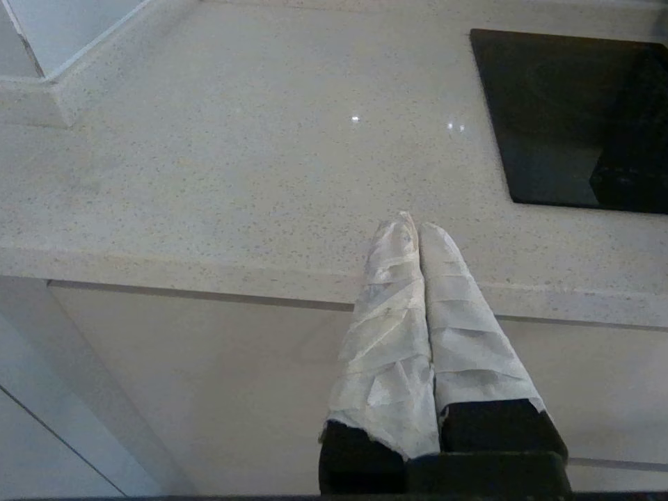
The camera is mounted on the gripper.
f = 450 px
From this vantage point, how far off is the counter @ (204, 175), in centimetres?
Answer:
43.9 centimetres
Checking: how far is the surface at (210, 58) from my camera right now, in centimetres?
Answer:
61.6 centimetres
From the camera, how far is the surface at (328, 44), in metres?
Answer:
0.648 metres
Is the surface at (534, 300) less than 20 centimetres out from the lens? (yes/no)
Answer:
No
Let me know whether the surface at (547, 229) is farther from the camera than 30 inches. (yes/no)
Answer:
No
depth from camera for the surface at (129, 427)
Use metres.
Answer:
0.619 metres
